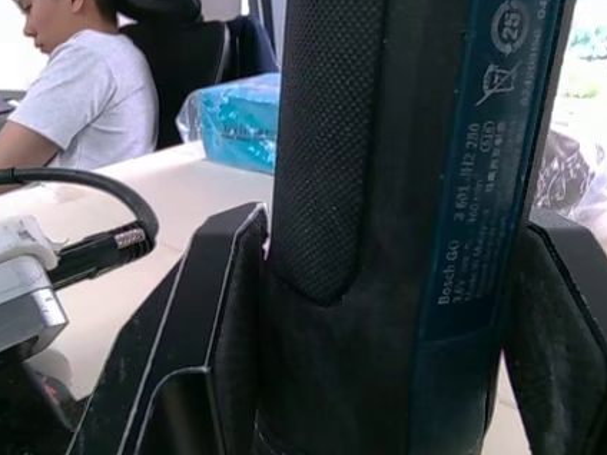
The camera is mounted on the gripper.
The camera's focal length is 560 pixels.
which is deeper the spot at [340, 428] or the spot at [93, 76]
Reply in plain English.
The spot at [93, 76], it's more distant.
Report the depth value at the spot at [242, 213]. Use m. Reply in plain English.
Around 0.087 m.
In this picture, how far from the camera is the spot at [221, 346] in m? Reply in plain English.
Approximately 0.063 m.
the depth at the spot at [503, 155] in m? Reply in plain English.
The camera is 0.064 m from the spot at [503, 155].
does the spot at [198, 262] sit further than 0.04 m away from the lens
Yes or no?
Yes.
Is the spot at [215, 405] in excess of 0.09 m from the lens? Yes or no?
No.
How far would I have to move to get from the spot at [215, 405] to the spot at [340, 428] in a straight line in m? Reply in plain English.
That's roughly 0.023 m.
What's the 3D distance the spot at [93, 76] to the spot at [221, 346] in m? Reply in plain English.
I get 0.970 m.
